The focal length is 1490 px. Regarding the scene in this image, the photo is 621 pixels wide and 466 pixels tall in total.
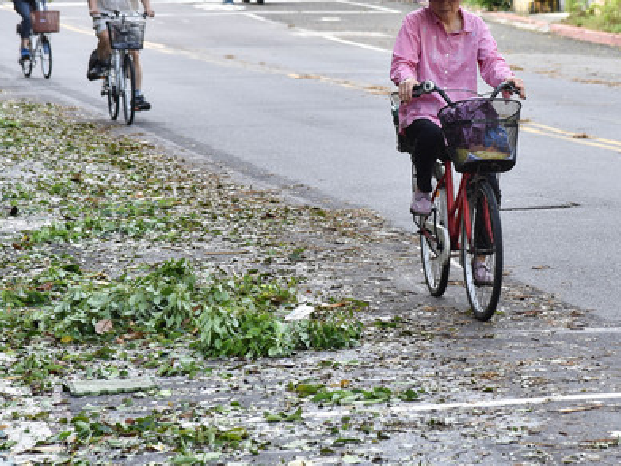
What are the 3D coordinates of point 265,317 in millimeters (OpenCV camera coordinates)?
(-230, 432, 7605)

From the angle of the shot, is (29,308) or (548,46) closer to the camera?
(29,308)

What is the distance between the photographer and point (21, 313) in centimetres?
793

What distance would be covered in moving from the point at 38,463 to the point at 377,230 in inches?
209

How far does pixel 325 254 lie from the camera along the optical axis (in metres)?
9.77

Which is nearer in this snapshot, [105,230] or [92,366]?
[92,366]

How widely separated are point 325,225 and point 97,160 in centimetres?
383

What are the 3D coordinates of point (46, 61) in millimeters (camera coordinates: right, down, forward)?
(-3931, -2562, 22273)

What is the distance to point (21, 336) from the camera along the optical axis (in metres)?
7.53

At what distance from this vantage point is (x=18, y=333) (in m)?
7.58

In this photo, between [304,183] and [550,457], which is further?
[304,183]

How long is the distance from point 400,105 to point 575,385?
226 centimetres

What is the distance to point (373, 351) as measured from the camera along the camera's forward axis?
728 cm

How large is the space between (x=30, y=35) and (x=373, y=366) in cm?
1645

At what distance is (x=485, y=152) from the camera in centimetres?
757

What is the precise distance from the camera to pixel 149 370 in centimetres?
697

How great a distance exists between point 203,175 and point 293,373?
21.0 ft

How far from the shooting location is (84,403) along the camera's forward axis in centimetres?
644

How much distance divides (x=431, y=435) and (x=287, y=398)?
82cm

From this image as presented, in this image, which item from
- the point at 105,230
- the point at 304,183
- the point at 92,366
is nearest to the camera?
the point at 92,366

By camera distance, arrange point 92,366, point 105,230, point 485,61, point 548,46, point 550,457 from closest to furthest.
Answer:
point 550,457
point 92,366
point 485,61
point 105,230
point 548,46

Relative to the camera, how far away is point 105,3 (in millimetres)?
16616

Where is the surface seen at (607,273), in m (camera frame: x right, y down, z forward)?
(1.81, 0.25, 9.04)
